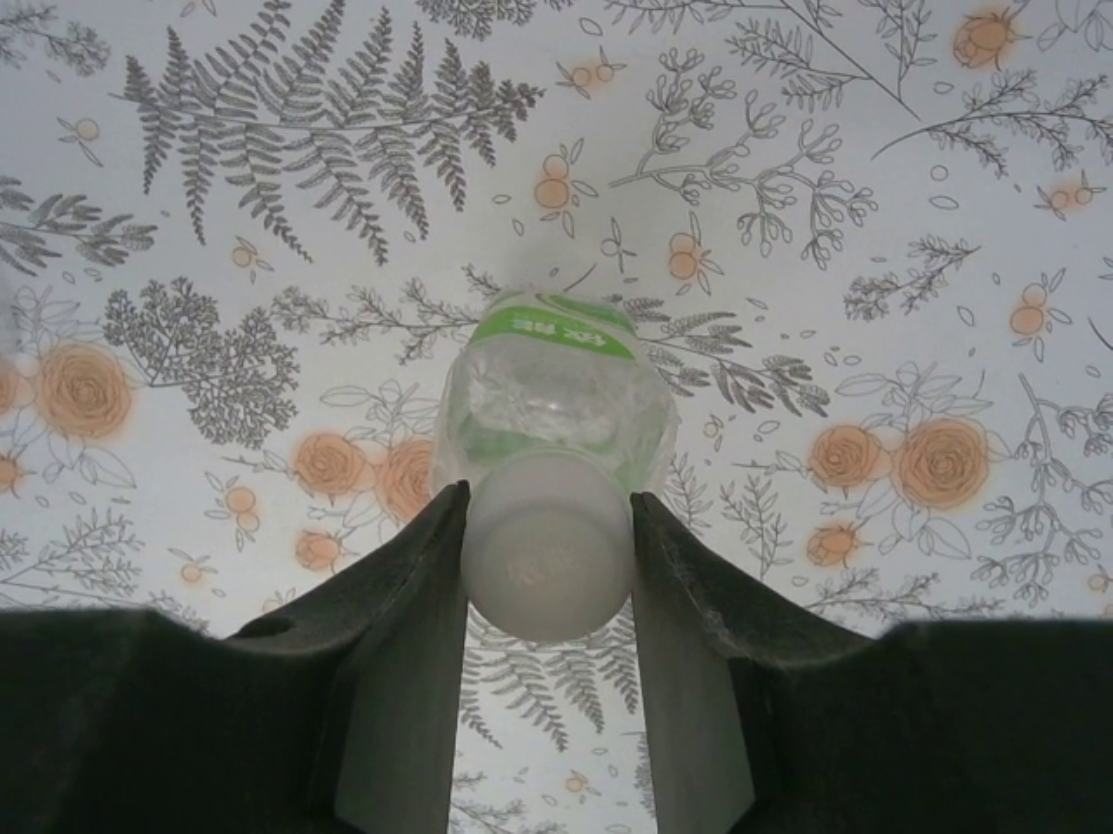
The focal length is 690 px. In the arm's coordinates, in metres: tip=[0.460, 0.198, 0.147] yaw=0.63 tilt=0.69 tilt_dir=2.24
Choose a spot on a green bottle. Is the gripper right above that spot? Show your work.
Green bottle: at (553, 391)
Where the gripper would land: (551, 502)
Offset right in the image ≈ -0.001 m
Offset up in the image ≈ 0.019 m
Image right, in the arm's axes = (cos(yaw), sin(yaw)) = (cos(0.63), sin(0.63)) = (0.808, 0.589)
Image up, in the arm's axes = (-sin(yaw), cos(yaw)) = (-0.589, 0.808)
Move = offset right · image right + offset up · image up = -0.001 · (0.808, 0.589) + 0.019 · (-0.589, 0.808) = (-0.012, 0.015) m
Target = tip + move = (0.460, 0.198) + (-0.012, 0.015) = (0.448, 0.213) m
Distance to move = √((-0.012)² + 0.015²) = 0.019 m
Lined up (within 0.02 m)? 0.019 < 0.02, so yes
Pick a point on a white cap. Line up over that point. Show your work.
White cap: at (548, 556)
Where the gripper would land: (551, 502)
Offset right in the image ≈ 0.001 m
Offset up in the image ≈ -0.004 m
Image right, in the arm's axes = (cos(yaw), sin(yaw)) = (cos(0.63), sin(0.63)) = (0.808, 0.589)
Image up, in the arm's axes = (-sin(yaw), cos(yaw)) = (-0.589, 0.808)
Move = offset right · image right + offset up · image up = 0.001 · (0.808, 0.589) + (-0.004) · (-0.589, 0.808) = (0.003, -0.003) m
Target = tip + move = (0.460, 0.198) + (0.003, -0.003) = (0.463, 0.195) m
Distance to move = √(0.003² + (-0.003)²) = 0.004 m
Lined up to begin with (within 0.02 m)? 0.004 < 0.02, so yes
